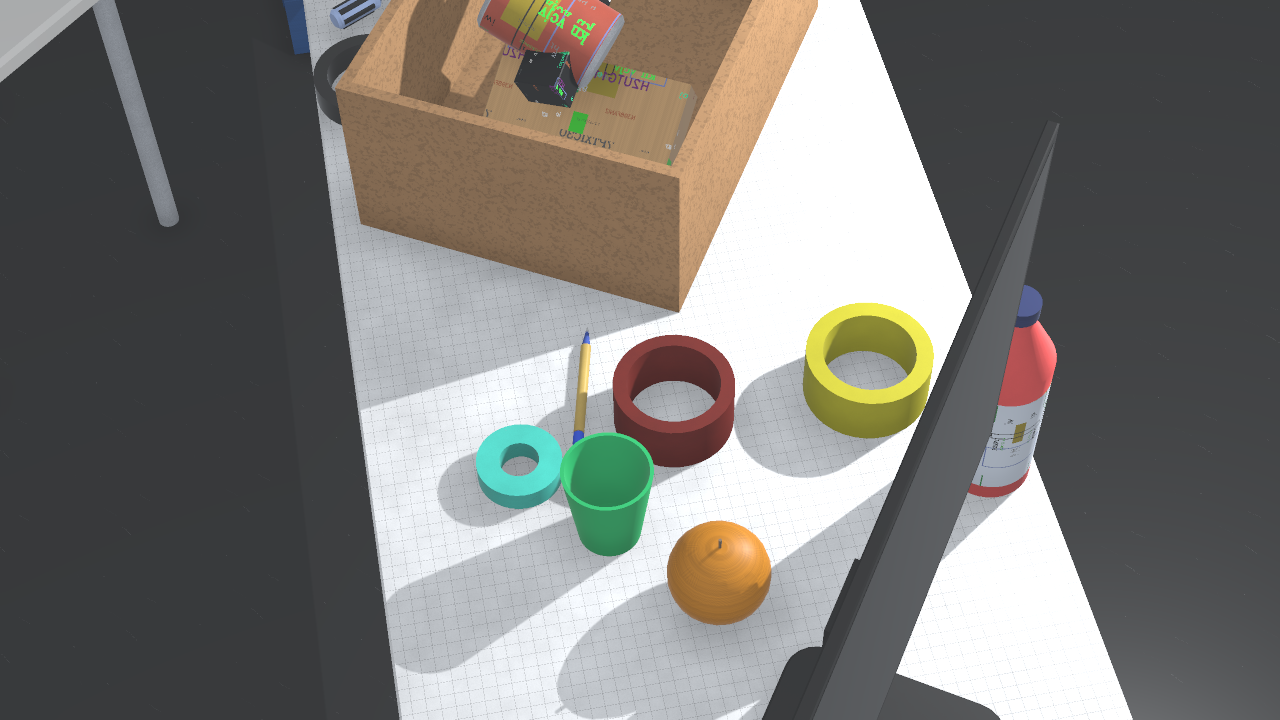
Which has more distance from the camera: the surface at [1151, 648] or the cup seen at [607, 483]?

The surface at [1151, 648], by depth.

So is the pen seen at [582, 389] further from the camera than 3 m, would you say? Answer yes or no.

no

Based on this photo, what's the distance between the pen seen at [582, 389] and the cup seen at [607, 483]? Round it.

Roughly 0.1 m in a straight line.

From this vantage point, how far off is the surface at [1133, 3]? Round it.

The camera is 3.0 m from the surface at [1133, 3].

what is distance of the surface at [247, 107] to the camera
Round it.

It's about 2.9 m away.

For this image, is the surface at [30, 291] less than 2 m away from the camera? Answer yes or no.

no

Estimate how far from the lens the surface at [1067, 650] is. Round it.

Around 1.5 m.

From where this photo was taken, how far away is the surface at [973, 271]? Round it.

I'd say 2.7 m.

